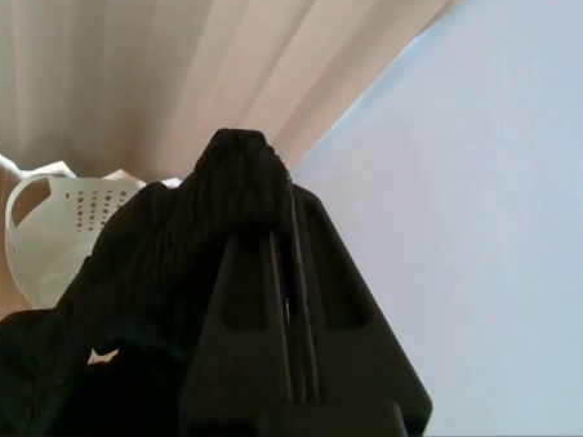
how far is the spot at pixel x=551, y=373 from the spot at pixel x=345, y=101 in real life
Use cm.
71.1 centimetres
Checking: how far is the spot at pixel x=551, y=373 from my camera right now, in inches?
24.4 inches
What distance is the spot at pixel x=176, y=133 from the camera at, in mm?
1154 millimetres
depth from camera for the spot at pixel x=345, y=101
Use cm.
106.5 centimetres
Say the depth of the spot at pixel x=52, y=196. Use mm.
923 millimetres
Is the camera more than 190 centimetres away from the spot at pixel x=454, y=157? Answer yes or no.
no
